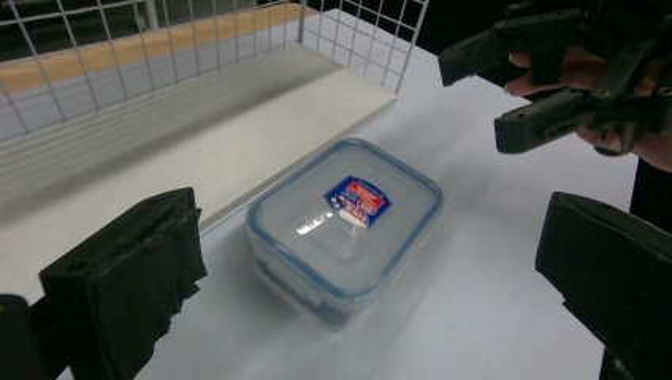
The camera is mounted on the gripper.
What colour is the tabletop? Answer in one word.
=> White
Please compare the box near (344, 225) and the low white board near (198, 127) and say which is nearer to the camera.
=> The box.
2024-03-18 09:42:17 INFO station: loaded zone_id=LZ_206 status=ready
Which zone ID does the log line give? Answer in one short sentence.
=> The log line gives the zone ID LZ_206.
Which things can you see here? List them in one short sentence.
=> I can see a lidded plastic container, a white board, a wire grid, black gripper parts and part of a hand.
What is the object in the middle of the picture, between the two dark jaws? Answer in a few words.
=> A clear lidded food container
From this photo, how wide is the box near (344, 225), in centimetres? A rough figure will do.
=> 9 centimeters.
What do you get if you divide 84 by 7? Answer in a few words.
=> It is 12
